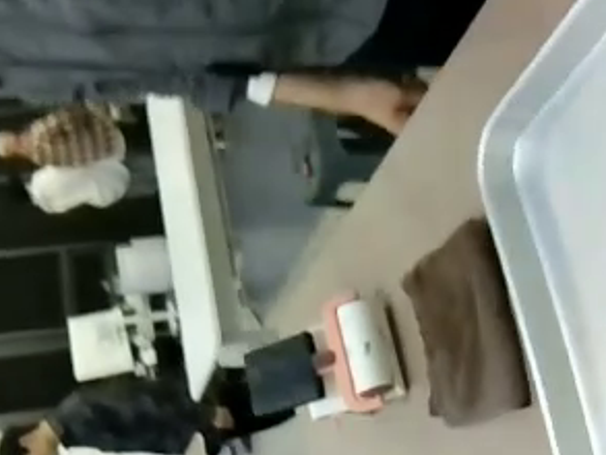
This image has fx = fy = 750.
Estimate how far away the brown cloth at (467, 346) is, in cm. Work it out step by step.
Real span ~ 16.4 cm
Edge pixels: (444, 245), (484, 420)
Apparent span = sqrt((484 - 444)**2 + (420 - 245)**2) = 180 px
Depth = focal length * real span / apparent span = 750 * 16.4 / 180 = 68.3 cm
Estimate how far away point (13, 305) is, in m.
6.68
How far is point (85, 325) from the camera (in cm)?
549.7
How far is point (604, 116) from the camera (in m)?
0.46
